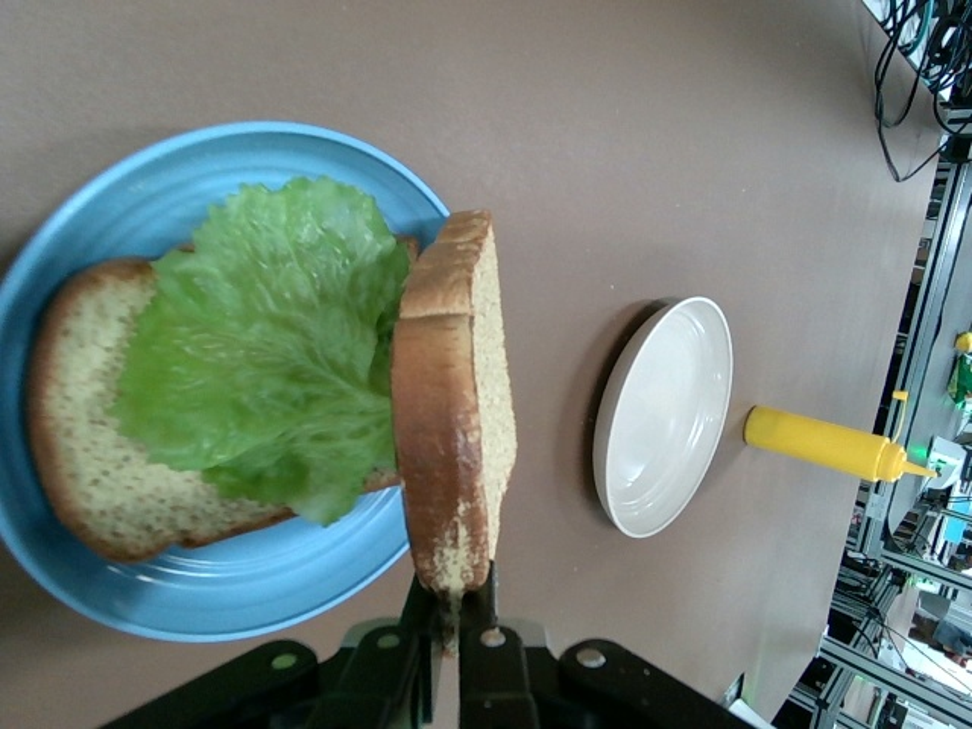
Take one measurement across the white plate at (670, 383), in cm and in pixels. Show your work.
Actual size ≈ 19.6 cm
Edges: (626, 533), (697, 297)
Apparent size = √((697 − 626)² + (533 − 297)²) = 246 px
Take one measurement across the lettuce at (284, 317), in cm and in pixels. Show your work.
Actual size ≈ 11.5 cm
Edges: (235, 495), (324, 178)
Apparent size = √((324 − 235)² + (495 − 178)²) = 329 px
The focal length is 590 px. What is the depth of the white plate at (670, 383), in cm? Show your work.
Depth = focal length × actual size / apparent size = 590 × 19.6 / 246 = 47.0 cm
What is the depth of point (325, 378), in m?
0.181
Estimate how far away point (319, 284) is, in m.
0.181
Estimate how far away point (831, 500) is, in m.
1.142
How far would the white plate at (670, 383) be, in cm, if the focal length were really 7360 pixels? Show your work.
Depth = focal length × actual size / apparent size = 7360 × 19.6 / 246 = 586.4 cm
